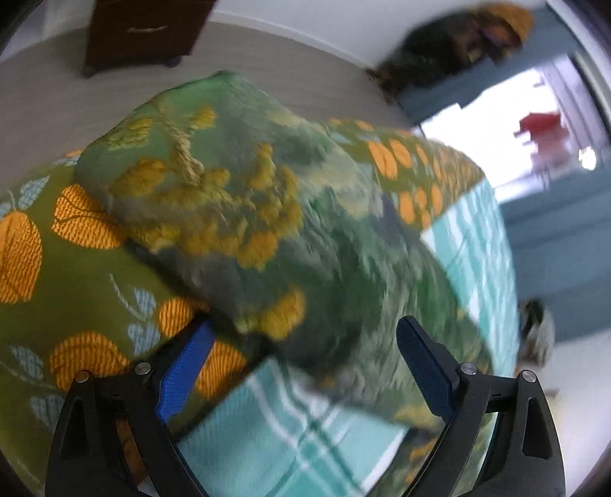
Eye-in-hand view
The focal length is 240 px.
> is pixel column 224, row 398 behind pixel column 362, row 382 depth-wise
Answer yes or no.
no
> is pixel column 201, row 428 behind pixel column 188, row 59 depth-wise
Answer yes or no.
no
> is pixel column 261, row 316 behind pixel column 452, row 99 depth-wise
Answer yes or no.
no
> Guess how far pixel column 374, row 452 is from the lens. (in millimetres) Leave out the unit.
129
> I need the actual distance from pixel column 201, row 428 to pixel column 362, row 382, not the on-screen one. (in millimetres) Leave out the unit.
86
